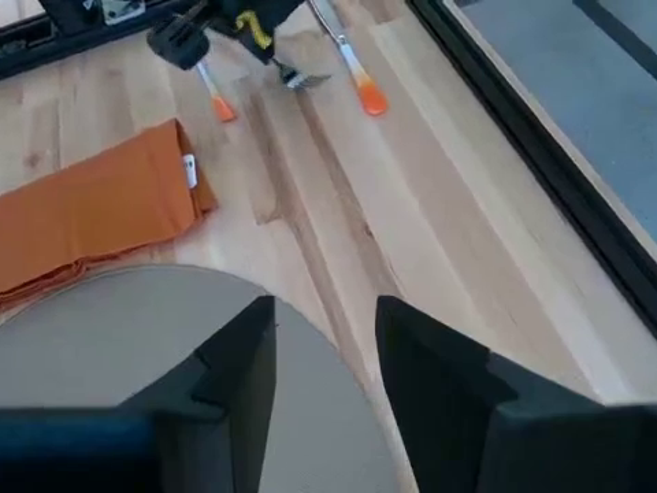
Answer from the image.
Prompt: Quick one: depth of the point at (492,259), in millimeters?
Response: 348 mm

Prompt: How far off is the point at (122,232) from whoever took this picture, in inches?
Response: 14.4 in

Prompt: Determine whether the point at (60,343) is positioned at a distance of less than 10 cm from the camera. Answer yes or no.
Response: No

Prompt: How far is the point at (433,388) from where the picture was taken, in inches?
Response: 3.0 in

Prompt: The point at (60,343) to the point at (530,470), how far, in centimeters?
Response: 37.4 cm

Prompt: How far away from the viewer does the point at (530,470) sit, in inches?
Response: 2.1 in

